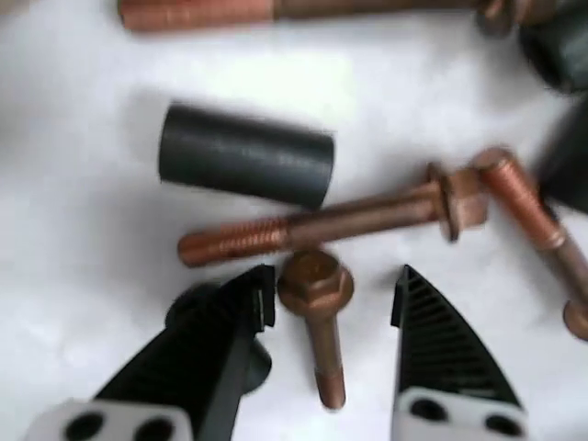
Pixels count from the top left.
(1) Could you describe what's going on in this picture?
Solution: A gripper with two black fingers is reaching down over a pale surface scattered with hardware. Several copper-colored bolts lie among dark cylindrical pieces, some cut off by the edges of the view. The image is a little blurry.
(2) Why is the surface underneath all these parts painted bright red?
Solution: It isn't red; it's white.
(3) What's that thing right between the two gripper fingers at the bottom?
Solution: A copper-colored bolt with a flanged hex head.
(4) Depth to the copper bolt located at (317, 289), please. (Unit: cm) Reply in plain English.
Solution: From the viewpoint of this photo, the copper bolt located at (317, 289) is 10.8cm away.
